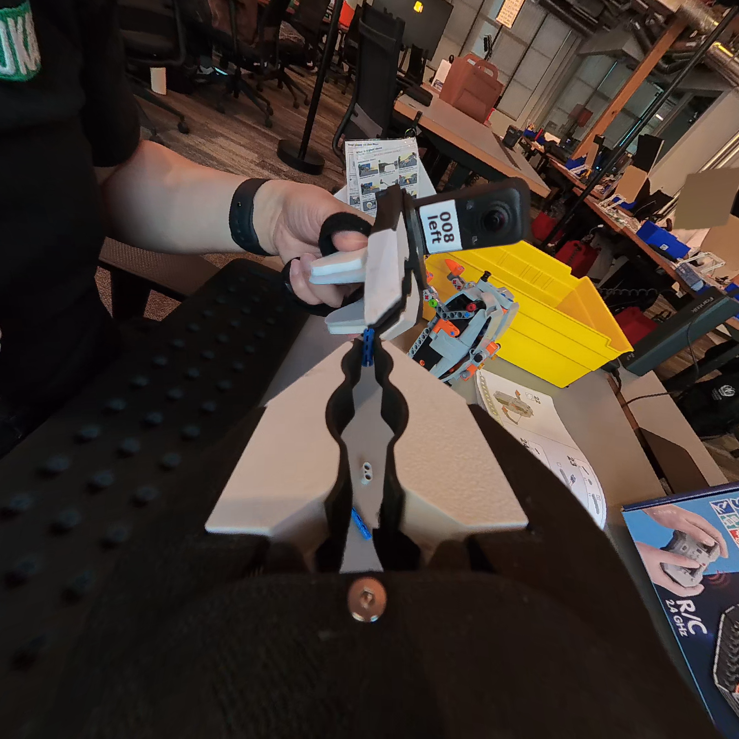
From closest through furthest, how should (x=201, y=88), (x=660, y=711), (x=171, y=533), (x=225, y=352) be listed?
1. (x=660, y=711)
2. (x=171, y=533)
3. (x=225, y=352)
4. (x=201, y=88)

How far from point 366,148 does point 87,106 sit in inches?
52.15

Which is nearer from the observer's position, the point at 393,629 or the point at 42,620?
the point at 393,629

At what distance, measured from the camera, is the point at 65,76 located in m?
0.182

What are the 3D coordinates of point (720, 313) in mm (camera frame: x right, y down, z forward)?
(574, -92, 531)

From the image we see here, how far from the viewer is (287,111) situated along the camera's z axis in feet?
11.140

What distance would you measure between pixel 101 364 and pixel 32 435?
8.6 centimetres

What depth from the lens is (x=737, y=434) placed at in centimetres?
229.0

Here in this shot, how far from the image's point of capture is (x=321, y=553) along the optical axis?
21.6 centimetres

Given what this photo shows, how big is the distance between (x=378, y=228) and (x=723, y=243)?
2.801 meters

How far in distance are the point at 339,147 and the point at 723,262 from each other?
236.9 centimetres

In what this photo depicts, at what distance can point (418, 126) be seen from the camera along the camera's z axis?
1347mm

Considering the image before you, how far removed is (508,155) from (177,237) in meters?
1.958

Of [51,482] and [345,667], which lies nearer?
[345,667]

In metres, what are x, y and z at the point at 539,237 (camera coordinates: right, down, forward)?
(2.083, -1.615, 3.996)

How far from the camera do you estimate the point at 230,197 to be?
29.2 cm

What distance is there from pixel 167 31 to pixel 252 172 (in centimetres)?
71.7

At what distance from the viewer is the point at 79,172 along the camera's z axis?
0.679ft

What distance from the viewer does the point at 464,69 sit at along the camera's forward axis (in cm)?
212.1

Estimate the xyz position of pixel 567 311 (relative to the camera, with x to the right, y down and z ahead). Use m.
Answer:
(0.338, -0.099, 0.559)

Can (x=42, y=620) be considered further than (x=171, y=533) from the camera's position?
Yes

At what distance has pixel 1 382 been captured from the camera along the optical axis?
18.2cm

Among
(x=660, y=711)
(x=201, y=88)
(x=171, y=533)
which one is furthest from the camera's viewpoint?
(x=201, y=88)
